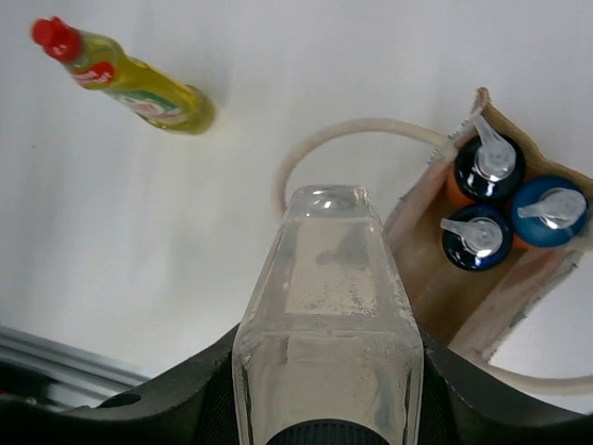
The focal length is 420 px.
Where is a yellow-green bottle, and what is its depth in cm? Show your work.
Location: (176, 106)
Opposite edges: (33, 25), (207, 127)
Size in pixels = √((207 - 33)² + (127 - 25)²) = 202 px
Real size ≈ 19.9 cm
Distance from the camera = focal length · real size / size in pixels = 420 · 19.9 / 202 = 41.4 cm
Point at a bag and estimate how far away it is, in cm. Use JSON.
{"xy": [466, 309], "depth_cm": 45.9}
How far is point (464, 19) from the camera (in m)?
0.455
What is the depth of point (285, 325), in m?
0.095
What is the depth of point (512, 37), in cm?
44.6
